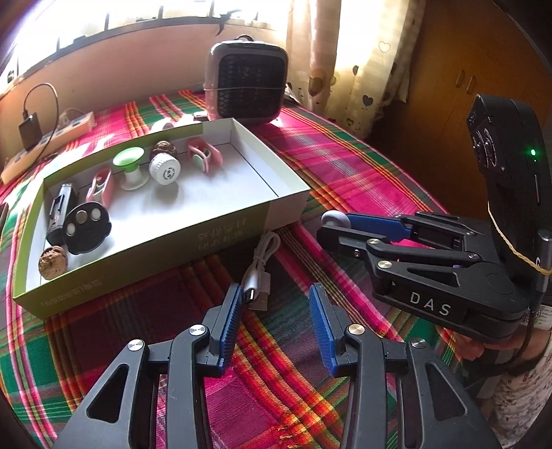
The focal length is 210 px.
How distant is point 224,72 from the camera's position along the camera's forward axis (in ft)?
0.686

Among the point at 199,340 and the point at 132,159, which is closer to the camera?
the point at 199,340

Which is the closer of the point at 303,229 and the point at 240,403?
the point at 240,403

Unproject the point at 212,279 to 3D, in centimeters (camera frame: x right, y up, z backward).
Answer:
(-4.2, -3.0, -13.4)

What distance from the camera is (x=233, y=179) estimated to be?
199 mm

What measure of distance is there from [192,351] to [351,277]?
0.414ft

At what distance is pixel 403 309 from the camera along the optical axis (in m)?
0.081

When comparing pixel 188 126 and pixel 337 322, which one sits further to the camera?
pixel 188 126

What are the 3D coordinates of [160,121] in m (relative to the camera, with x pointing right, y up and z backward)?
(-0.185, 0.182, -0.271)

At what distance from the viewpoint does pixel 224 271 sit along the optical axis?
0.140m

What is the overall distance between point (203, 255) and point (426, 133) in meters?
0.978

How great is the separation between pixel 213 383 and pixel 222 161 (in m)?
0.190

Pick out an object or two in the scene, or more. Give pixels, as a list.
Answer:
- bundled white USB cable [259,273]

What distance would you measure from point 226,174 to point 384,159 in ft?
0.902

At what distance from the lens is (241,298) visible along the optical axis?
0.112 m

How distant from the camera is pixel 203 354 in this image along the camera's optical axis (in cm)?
6.8

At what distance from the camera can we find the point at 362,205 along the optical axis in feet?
0.703

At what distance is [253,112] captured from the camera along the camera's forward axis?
0.878 feet
